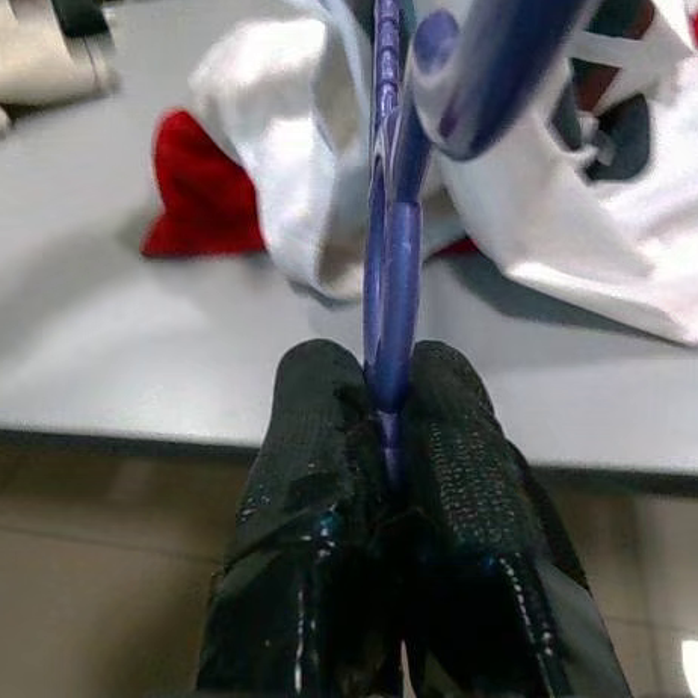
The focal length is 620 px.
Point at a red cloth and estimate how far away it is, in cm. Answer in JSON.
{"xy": [209, 218], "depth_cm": 34.3}
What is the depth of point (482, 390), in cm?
8.2
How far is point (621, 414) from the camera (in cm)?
22.1
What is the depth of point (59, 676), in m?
0.88
